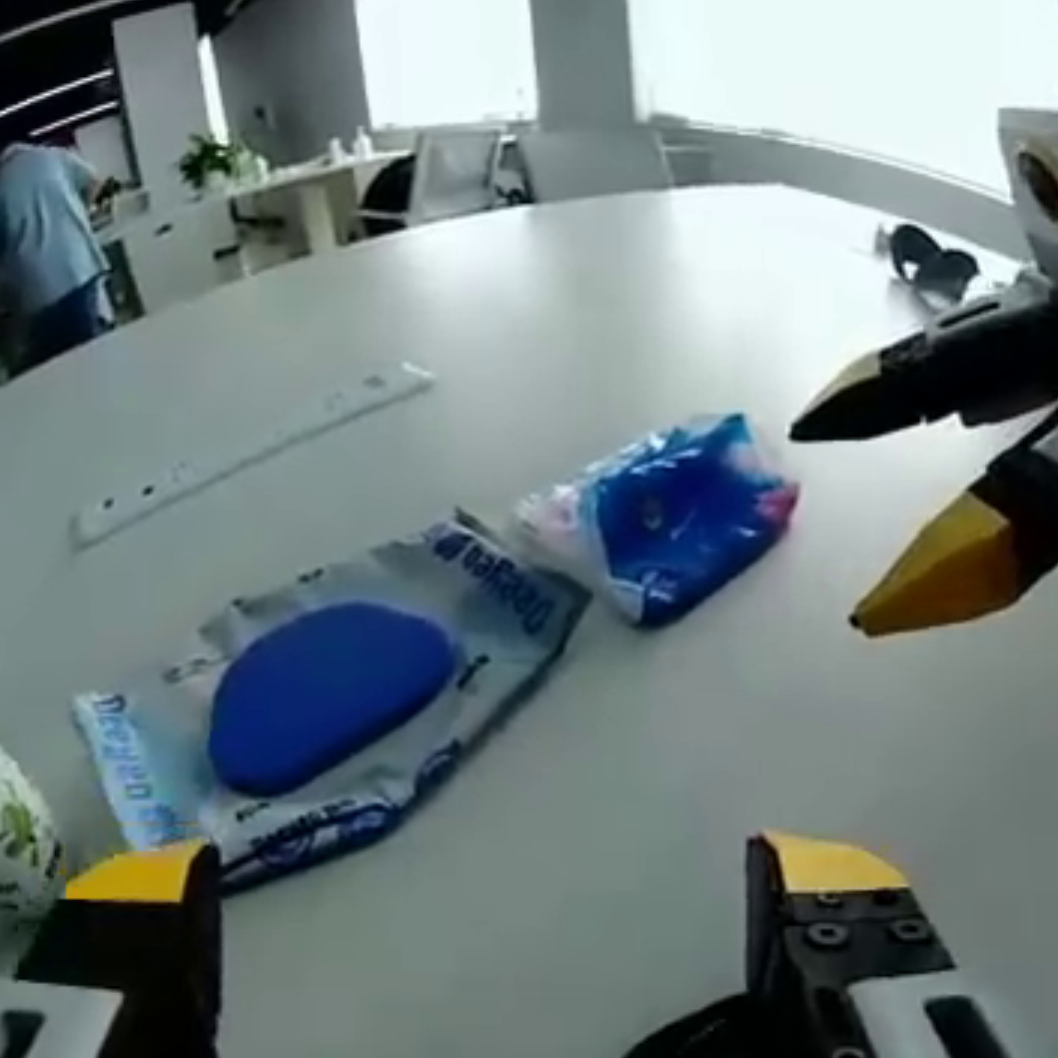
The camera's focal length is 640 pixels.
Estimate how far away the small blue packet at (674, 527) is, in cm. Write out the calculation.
Real span ≈ 8.0 cm
Edge pixels: (620, 454), (718, 587)
Apparent span = √((718 - 620)² + (587 - 454)²) = 165 px
Depth = focal length · real span / apparent span = 640 · 8.0 / 165 = 31.0 cm
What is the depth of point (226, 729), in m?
0.24
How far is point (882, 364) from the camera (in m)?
0.18
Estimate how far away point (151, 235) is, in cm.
232.6
